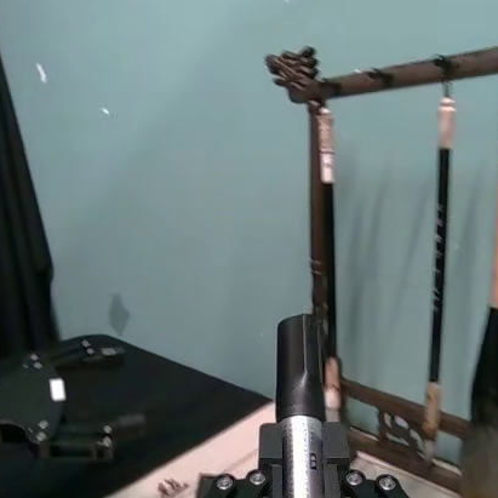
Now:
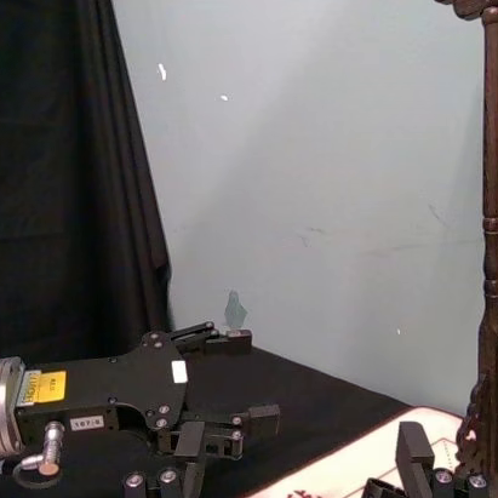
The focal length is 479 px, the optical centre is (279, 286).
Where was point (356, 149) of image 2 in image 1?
[225, 177]
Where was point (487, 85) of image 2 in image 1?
[311, 159]
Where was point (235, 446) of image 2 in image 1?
[106, 451]
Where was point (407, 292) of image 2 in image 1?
[268, 304]
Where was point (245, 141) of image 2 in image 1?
[126, 155]
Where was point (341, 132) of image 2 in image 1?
[212, 160]
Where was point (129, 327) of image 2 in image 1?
[9, 329]
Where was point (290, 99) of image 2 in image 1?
[167, 124]
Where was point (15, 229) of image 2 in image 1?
out of view
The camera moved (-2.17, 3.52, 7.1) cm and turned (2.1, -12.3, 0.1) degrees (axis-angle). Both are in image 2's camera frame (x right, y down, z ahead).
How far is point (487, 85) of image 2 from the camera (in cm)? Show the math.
In image 1: (311, 159)
Lens distortion: small
Corrected for the turn = (311, 159) rotated by (-2.1, 12.3, -0.1) degrees = (416, 173)
Shift in y = 173 - 85 = 88 px
Pixels from centre = 173 - 286 = -113 px
Depth = (focal length · move down - pixels from centre · move ahead) / shift = (479 · 3.52 - (-113) · 7.1) / 88 = (1686.08 - (-802.3)) / 88 = 2488.38 / 88 = 28.3 cm
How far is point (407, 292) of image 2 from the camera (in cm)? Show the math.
In image 1: (268, 304)
Lens distortion: small
Corrected for the turn = (268, 304) rotated by (-2.1, 12.3, -0.1) degrees = (372, 322)
Shift in x = 372 - 407 = -35 px
Pixels from centre = 372 - 279 = 93 px
Depth = (focal length · move right - pixels from centre · move ahead) / shift = (479 · (-2.17) - 93 · 7.1) / (-35) = (-1039.43 - 660.3) / (-35) = -1699.73 / (-35) = 48.6 cm
